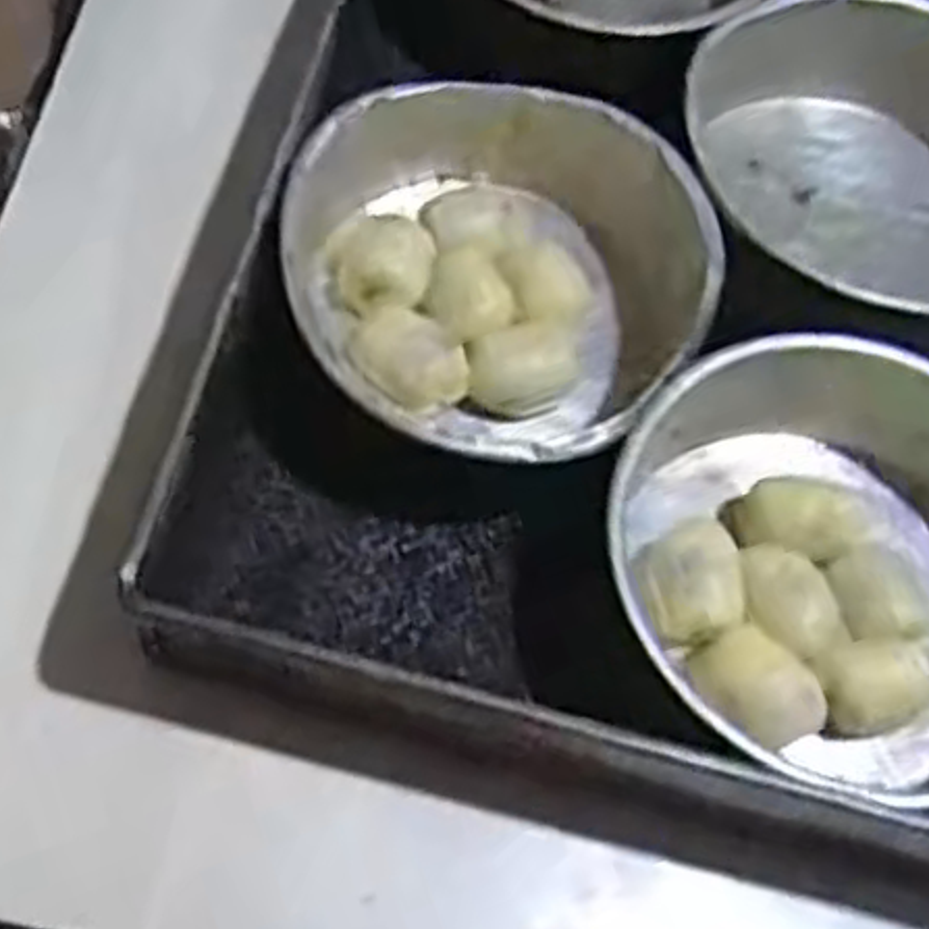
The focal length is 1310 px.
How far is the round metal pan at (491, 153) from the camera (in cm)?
46.8
